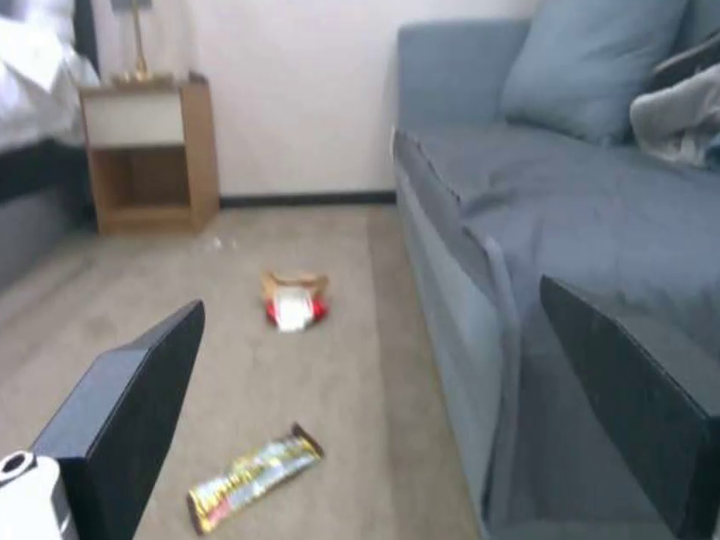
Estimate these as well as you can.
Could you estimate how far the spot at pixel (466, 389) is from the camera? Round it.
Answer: roughly 0.5 m
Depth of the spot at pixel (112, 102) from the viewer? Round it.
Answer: roughly 1.5 m
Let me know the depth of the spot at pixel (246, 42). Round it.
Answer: roughly 1.8 m
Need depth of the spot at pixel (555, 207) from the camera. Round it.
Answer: roughly 0.6 m
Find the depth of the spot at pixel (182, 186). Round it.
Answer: roughly 1.9 m
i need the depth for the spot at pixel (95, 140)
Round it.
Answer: roughly 1.5 m
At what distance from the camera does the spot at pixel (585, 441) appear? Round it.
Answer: roughly 0.4 m
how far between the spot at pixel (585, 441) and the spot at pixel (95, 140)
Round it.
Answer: roughly 1.7 m
